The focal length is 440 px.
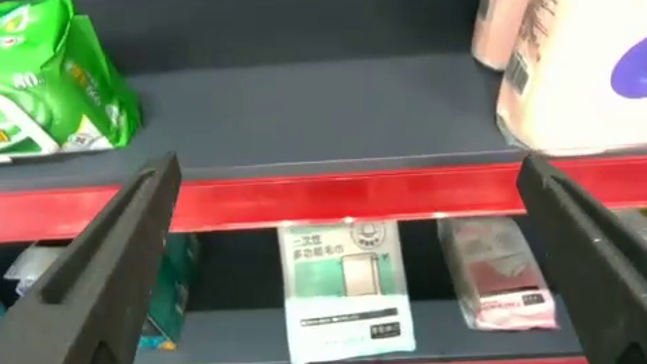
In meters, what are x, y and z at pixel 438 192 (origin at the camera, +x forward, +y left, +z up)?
(0.318, -0.083, -0.007)

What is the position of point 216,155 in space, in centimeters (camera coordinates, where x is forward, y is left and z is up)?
(32.1, 7.7, 1.9)

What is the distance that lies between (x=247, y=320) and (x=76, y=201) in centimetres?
37.5

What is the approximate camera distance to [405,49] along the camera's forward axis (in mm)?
413

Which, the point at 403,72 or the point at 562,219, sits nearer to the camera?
the point at 562,219

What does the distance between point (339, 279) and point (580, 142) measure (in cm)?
36.3

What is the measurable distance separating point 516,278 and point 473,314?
0.278 ft

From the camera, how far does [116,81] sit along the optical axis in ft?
1.061

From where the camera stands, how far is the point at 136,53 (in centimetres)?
42.4

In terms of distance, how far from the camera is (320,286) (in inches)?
23.34

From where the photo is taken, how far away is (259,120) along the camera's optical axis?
350 mm

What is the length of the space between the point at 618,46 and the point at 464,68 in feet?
0.482

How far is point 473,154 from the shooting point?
31.7 centimetres

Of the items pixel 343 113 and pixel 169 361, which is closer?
pixel 343 113

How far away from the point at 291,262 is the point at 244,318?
0.384ft

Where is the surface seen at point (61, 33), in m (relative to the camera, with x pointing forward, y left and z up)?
(0.270, 0.160, 0.091)

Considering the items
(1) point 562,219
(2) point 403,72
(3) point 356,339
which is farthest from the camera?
(3) point 356,339

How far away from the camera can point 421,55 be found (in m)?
0.406

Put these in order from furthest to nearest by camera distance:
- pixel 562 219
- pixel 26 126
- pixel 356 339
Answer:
pixel 356 339 > pixel 26 126 > pixel 562 219

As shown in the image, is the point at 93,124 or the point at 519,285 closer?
the point at 93,124

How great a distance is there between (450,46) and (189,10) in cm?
27.3

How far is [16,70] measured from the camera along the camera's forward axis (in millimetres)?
261

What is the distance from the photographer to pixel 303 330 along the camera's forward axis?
58.1 centimetres
